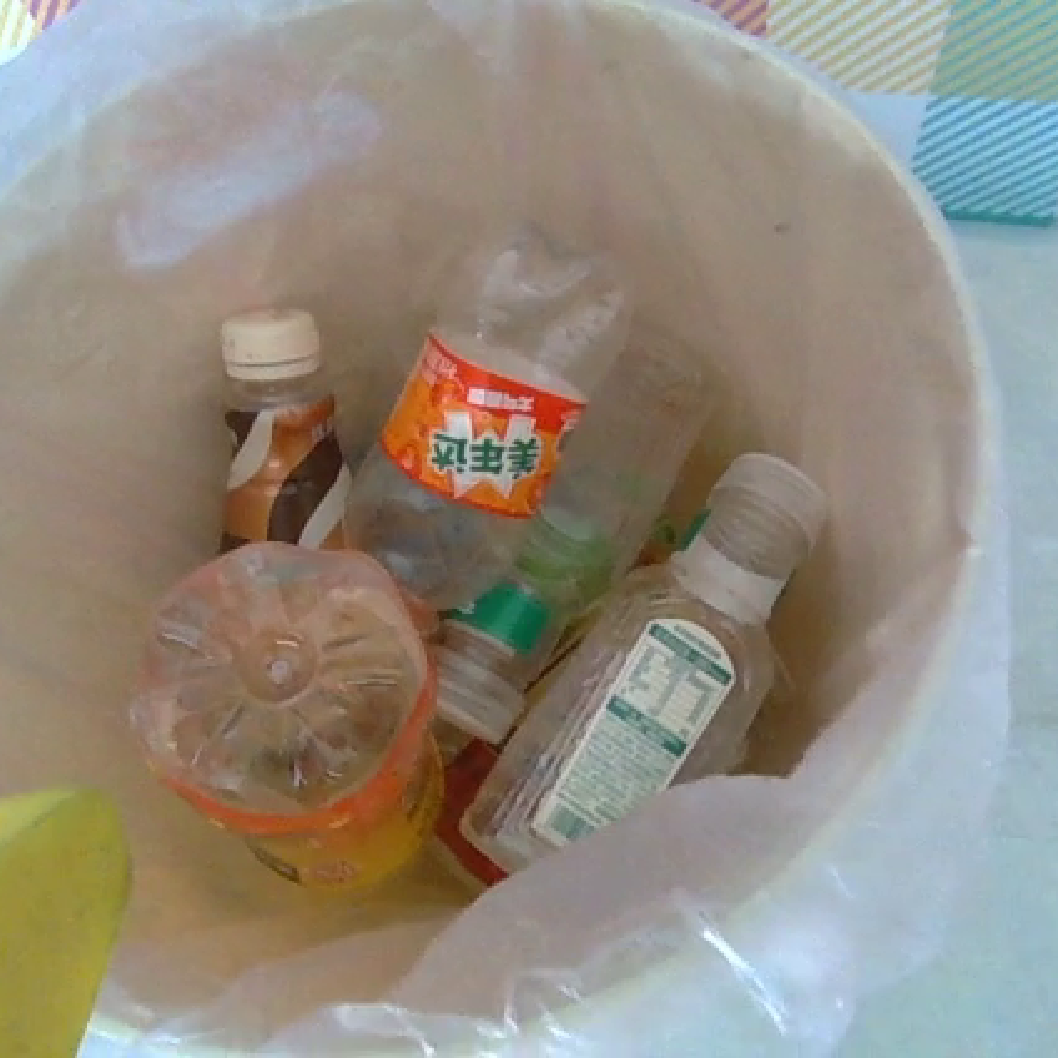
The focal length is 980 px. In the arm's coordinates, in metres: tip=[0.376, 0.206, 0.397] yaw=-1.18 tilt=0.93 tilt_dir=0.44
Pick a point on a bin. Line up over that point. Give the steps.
Bin: at (298, 135)
Going straight down, the gripper lands at: (648, 891)
Gap right in the image ≈ -0.101 m
Gap up in the image ≈ 0.216 m
Image right, in the arm's axes = (cos(yaw), sin(yaw)) = (cos(-1.18), sin(-1.18)) = (0.381, -0.925)
Image up, in the arm's axes = (-sin(yaw), cos(yaw)) = (0.925, 0.381)
Move = gap right * image right + gap up * image up = -0.101 * (0.381, -0.925) + 0.216 * (0.925, 0.381) = (0.161, 0.176) m
Target = tip + move = (0.376, 0.206) + (0.161, 0.176) = (0.537, 0.382) m
Distance to move = sqrt(0.161^2 + 0.176^2) = 0.239 m
Lined up before moving (within 0.02 m)? 0.239 >= 0.02, so no
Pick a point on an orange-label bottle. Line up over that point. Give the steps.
Orange-label bottle: at (470, 432)
Going straight down, the gripper lands at: (648, 891)
Gap right in the image ≈ -0.052 m
Gap up in the image ≈ 0.132 m
Image right, in the arm's axes = (cos(yaw), sin(yaw)) = (cos(-1.18), sin(-1.18)) = (0.381, -0.925)
Image up, in the arm's axes = (-sin(yaw), cos(yaw)) = (0.925, 0.381)
Move = gap right * image right + gap up * image up = -0.052 * (0.381, -0.925) + 0.132 * (0.925, 0.381) = (0.102, 0.098) m
Target = tip + move = (0.376, 0.206) + (0.102, 0.098) = (0.478, 0.304) m
Distance to move = sqrt(0.102^2 + 0.098^2) = 0.141 m
Lined up before moving (within 0.02 m)? 0.141 >= 0.02, so no
